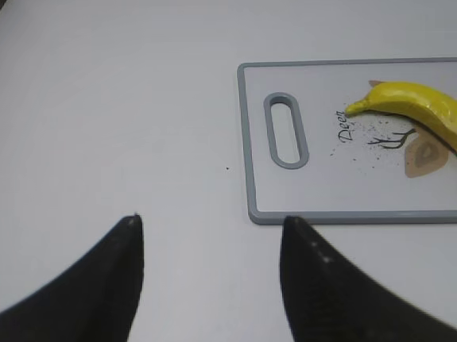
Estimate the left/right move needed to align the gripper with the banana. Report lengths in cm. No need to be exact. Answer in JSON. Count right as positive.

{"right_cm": 22}

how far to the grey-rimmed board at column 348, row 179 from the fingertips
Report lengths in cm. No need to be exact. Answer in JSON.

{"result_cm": 31}

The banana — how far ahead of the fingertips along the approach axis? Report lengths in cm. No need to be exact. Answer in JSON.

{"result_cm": 31}

